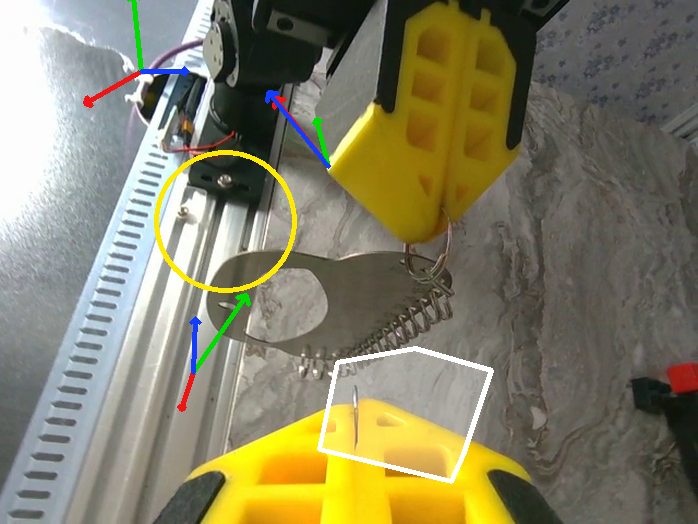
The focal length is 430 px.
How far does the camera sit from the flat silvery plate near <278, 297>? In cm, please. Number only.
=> 38.2
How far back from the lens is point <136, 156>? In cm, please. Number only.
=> 39.7
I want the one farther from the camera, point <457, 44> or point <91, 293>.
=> point <91, 293>
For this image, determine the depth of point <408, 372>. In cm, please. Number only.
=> 39.2
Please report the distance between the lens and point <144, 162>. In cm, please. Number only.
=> 39.8
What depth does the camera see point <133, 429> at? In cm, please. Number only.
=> 30.4
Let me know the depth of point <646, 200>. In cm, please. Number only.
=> 63.8
